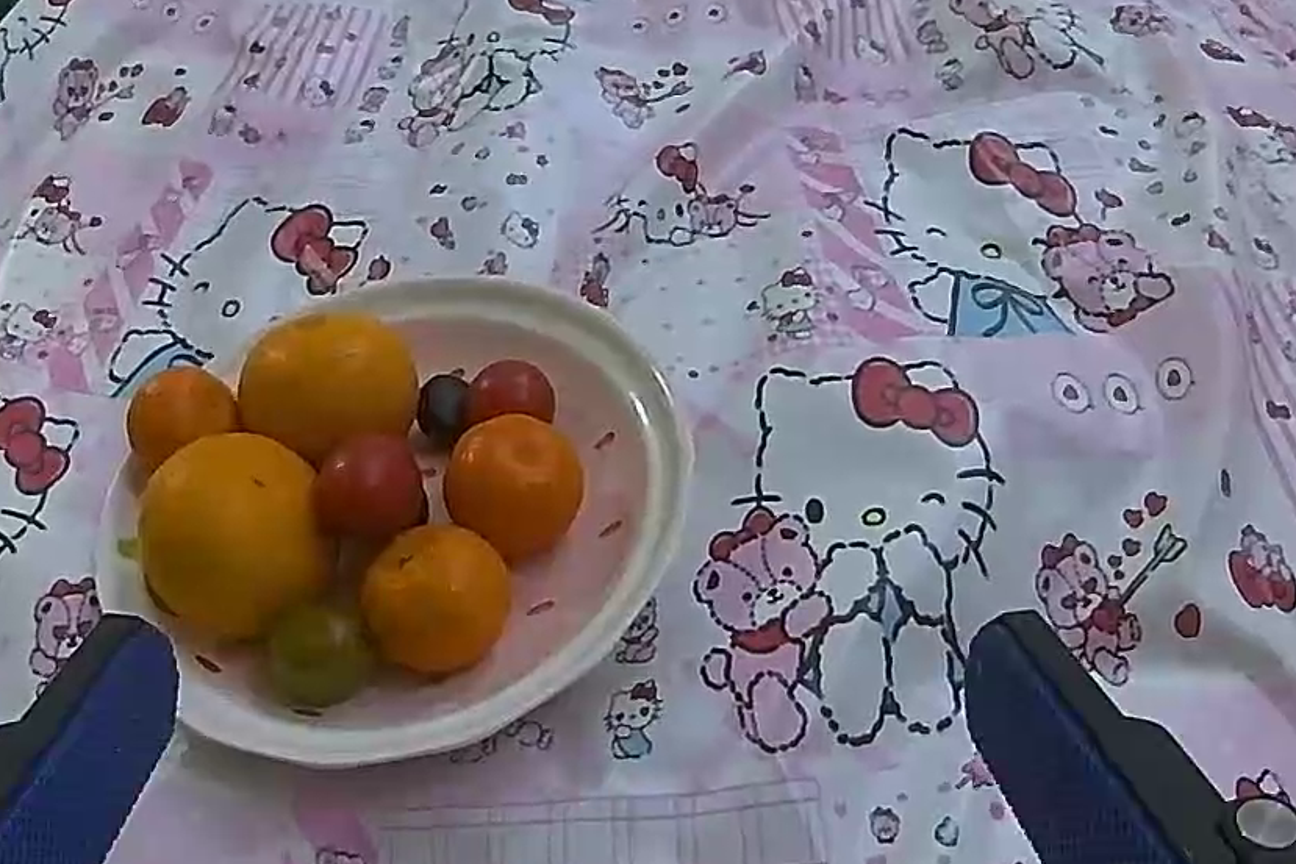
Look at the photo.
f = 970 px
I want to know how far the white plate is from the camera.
11 in
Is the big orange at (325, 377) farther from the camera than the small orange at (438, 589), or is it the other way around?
the big orange
